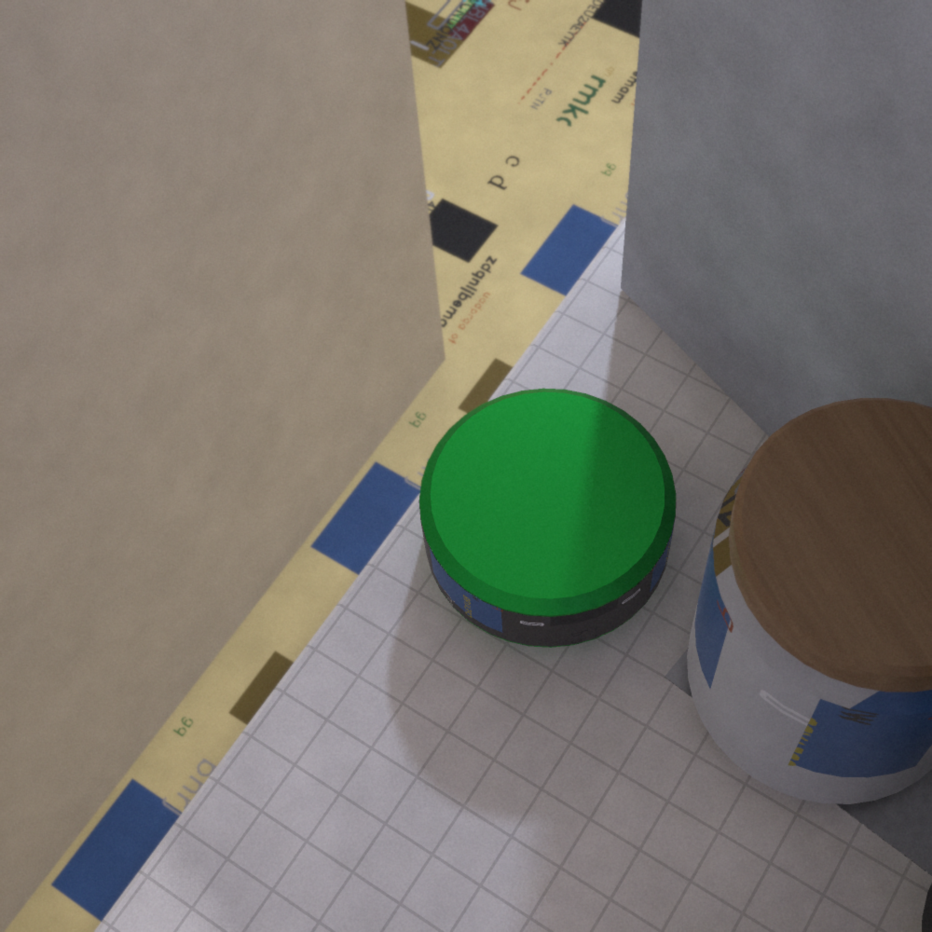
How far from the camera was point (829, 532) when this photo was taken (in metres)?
0.37

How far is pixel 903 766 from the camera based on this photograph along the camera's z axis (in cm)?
41.1

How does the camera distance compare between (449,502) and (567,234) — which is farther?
(567,234)

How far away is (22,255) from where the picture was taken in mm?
718

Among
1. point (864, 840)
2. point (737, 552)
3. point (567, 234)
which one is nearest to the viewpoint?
point (737, 552)

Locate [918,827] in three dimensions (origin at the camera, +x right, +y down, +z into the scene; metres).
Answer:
(0.141, 0.112, 0.440)

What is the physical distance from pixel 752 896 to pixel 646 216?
229 millimetres

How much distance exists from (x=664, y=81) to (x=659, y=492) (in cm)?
13.0

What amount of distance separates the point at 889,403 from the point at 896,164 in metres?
0.07

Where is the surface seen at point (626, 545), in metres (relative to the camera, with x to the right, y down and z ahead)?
(0.052, 0.026, 0.455)

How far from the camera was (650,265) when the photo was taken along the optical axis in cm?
51.4

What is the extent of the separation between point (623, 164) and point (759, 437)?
93.6 centimetres

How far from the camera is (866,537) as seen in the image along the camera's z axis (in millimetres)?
369

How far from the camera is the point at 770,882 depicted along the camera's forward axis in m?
0.43

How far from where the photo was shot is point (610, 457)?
471mm

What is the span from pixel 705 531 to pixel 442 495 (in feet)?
0.32

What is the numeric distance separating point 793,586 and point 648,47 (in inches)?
6.91

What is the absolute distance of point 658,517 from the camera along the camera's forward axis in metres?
0.46

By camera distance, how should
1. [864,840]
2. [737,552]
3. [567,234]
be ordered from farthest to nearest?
[567,234] > [864,840] > [737,552]

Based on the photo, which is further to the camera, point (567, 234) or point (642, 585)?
point (567, 234)

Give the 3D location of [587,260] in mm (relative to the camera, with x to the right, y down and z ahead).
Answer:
(116, -195, 1345)

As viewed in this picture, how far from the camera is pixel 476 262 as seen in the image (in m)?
1.35
